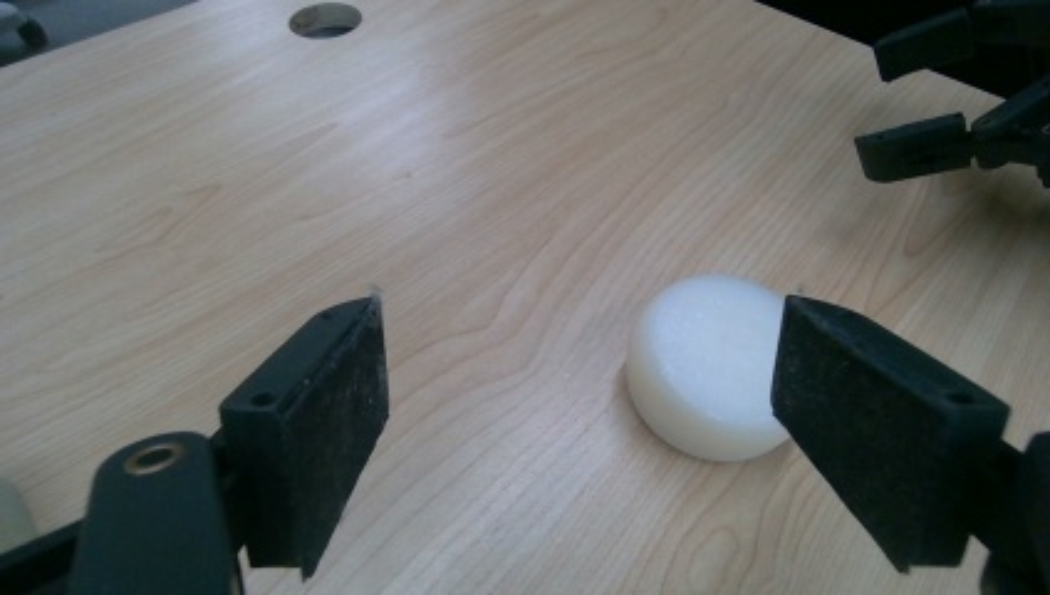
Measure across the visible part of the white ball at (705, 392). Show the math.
Real size ~ 6.4 cm
Opposite edges: (704, 276), (707, 457)
Size in the image = sqrt((707 - 704)**2 + (457 - 276)**2) = 181 px
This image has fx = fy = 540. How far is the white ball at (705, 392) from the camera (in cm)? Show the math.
Depth = focal length * real size / size in the image = 540 * 6.4 / 181 = 19.1 cm
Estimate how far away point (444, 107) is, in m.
0.31
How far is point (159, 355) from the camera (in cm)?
21.1
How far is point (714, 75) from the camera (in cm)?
34.1
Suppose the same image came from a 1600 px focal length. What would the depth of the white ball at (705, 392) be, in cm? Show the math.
Depth = focal length * real size / size in the image = 1600 * 6.4 / 181 = 56.6 cm
